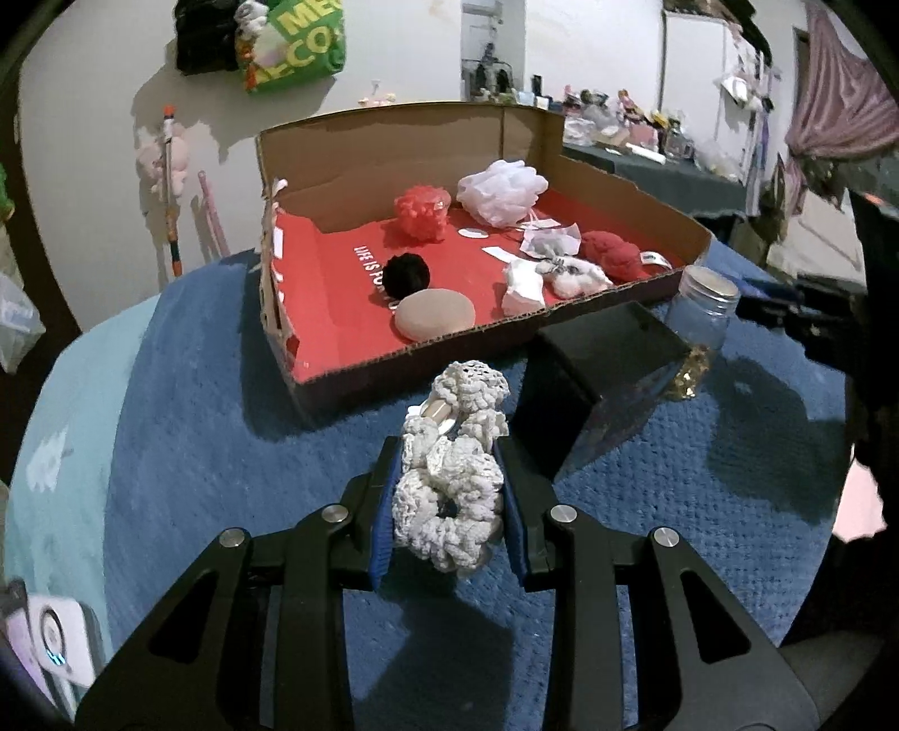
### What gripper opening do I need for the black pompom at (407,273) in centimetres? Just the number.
3.6

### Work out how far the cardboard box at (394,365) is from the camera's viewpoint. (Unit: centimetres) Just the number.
16.6

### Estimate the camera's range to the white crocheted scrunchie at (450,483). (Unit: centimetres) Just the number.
9.7

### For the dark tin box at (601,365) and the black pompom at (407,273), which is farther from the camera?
black pompom

